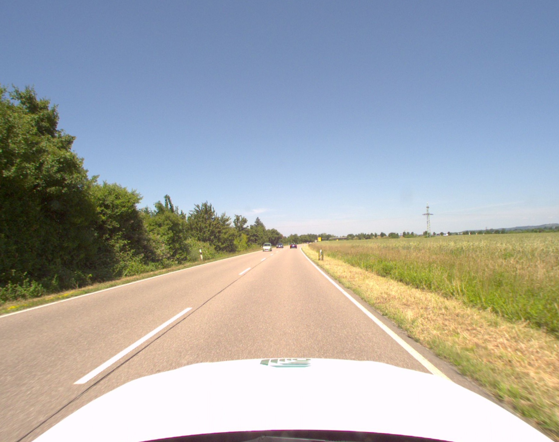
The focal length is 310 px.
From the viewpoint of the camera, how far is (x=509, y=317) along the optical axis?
5608 mm

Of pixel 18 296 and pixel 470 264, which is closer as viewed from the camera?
pixel 470 264

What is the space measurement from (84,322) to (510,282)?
865cm

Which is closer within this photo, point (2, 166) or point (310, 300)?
point (310, 300)

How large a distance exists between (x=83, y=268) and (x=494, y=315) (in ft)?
58.6

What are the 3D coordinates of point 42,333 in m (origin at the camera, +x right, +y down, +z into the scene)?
(-4.17, 1.96, 5.42)

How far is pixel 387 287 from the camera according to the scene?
32.3 ft

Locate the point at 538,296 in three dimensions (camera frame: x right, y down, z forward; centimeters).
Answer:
(469, 135, 551)

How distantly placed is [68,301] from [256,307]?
18.2ft

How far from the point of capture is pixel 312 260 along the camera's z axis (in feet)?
83.0

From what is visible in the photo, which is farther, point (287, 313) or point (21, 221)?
point (21, 221)

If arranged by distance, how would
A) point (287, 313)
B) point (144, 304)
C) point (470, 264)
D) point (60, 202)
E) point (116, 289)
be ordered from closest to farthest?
point (287, 313) < point (144, 304) < point (470, 264) < point (116, 289) < point (60, 202)

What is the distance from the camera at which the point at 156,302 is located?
8.18 m

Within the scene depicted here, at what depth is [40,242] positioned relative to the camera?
1270 cm

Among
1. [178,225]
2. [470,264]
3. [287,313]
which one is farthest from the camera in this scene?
[178,225]

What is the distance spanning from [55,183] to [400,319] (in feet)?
43.9

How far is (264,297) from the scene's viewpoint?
8575 mm

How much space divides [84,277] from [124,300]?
5.87 meters

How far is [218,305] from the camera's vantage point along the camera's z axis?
757 cm

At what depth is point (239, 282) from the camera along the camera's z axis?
12065 mm

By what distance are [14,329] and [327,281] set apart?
9281 millimetres

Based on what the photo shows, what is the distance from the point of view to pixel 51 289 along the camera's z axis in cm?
1147

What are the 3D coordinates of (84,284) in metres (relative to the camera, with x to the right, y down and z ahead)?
(-8.30, 2.68, 13.20)
